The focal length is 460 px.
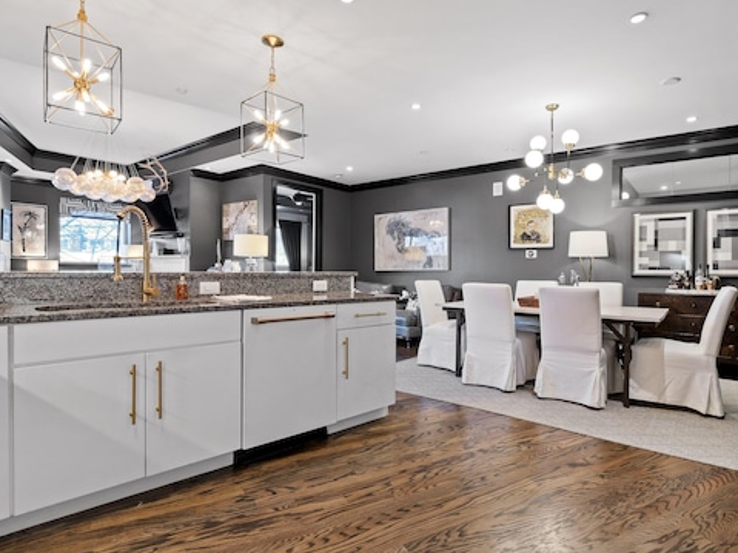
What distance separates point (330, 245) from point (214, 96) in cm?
418

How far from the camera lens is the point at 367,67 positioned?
3.50 metres

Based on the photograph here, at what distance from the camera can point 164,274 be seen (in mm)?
2787

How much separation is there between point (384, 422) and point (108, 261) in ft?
22.8

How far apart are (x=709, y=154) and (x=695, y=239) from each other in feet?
3.07

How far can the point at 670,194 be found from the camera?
502 centimetres

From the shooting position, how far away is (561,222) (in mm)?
5891

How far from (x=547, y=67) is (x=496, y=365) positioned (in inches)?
99.5

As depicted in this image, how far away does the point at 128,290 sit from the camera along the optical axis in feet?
8.73

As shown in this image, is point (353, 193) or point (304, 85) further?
point (353, 193)

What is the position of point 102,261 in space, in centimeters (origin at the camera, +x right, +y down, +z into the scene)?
(-459, -27, 823)

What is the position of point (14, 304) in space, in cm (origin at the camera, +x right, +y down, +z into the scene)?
(-169, 13, 231)

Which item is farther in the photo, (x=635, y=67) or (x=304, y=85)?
(x=304, y=85)

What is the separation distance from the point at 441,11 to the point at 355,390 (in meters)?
2.44

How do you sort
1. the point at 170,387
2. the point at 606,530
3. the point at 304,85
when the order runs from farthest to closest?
the point at 304,85 > the point at 170,387 > the point at 606,530

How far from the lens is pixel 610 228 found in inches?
215

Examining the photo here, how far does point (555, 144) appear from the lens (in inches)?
215

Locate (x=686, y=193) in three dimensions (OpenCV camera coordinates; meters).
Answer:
(3.59, -0.94, 4.92)

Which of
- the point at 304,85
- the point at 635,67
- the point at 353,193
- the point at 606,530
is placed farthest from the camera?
the point at 353,193

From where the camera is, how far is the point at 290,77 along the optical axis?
12.4 feet

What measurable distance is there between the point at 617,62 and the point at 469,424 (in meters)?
2.87

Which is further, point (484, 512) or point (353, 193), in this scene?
point (353, 193)

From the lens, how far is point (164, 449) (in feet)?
7.32
